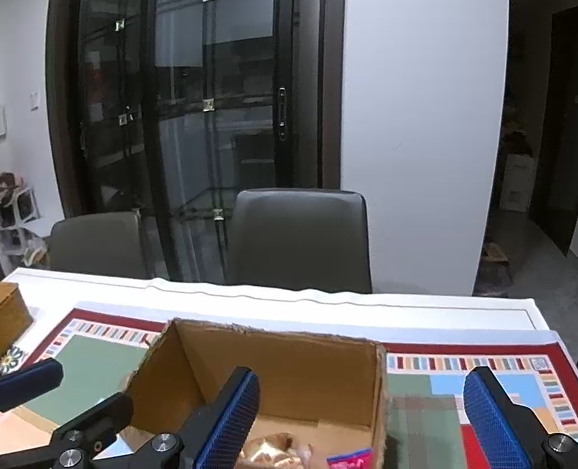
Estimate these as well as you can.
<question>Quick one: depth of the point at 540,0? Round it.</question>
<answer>2.16 m.</answer>
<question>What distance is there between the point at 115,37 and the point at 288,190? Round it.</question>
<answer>1.36 m.</answer>
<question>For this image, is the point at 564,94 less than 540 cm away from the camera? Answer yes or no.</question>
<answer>Yes.</answer>
